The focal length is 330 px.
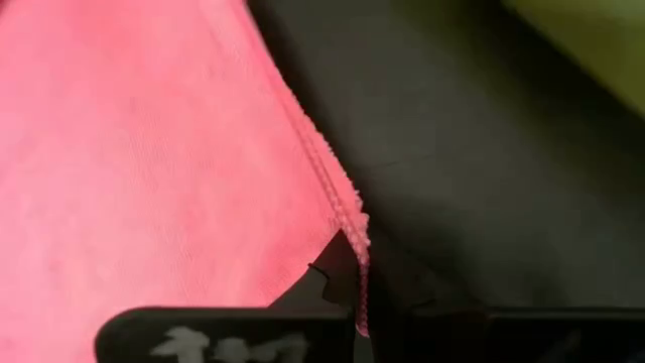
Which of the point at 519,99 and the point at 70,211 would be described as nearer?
the point at 519,99

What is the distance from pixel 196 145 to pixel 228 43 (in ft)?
0.175

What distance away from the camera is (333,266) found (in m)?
0.074

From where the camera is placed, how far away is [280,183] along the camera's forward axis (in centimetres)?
14.6

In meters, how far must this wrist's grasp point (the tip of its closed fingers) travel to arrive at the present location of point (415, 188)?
0.047

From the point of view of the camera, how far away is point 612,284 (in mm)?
119

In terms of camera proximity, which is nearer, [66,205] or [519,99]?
[519,99]

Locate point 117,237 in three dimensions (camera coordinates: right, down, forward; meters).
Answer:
(-0.104, 0.028, 0.165)

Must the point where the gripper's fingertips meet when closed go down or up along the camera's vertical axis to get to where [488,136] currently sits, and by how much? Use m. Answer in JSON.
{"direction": "up", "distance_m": 0.038}

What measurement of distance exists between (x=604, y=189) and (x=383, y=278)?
0.110 meters

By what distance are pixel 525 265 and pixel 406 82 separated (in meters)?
0.092

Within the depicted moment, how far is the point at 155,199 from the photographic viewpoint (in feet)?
0.531

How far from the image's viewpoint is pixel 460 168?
0.139 meters

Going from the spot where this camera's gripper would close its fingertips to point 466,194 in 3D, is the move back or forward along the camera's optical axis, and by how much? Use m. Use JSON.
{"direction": "forward", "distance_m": 0.027}

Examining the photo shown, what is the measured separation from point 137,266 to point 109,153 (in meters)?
0.062

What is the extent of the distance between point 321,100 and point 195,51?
2.79 inches

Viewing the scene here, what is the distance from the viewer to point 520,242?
0.422 ft

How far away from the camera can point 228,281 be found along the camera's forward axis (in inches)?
5.73

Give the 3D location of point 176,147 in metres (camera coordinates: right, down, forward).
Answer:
(-0.073, -0.018, 0.162)

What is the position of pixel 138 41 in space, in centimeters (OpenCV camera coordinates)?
(-10.0, -7.7, 17.6)

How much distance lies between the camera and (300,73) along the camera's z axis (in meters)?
0.165

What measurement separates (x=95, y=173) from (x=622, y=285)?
0.241 meters

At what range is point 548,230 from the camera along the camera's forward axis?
127mm

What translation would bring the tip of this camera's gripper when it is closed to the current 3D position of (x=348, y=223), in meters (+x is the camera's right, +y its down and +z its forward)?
(-0.003, -0.006, -0.011)
